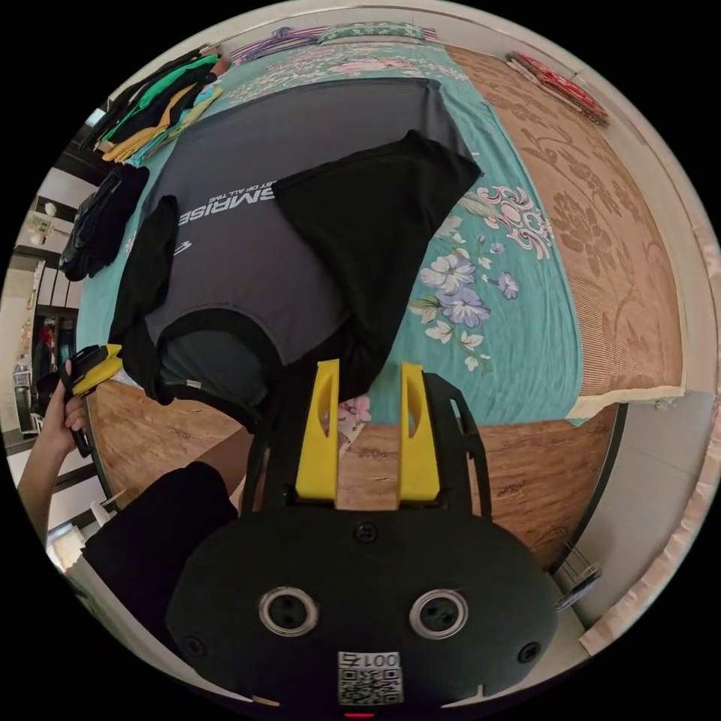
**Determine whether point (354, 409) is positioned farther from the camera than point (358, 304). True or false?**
True

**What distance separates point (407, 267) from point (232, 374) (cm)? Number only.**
25.7

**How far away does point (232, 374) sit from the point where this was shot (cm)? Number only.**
25.1

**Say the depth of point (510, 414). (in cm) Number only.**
23.7

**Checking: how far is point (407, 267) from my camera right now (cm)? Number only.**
22.0

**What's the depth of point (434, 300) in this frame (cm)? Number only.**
23.6

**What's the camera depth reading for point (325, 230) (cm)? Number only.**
23.2

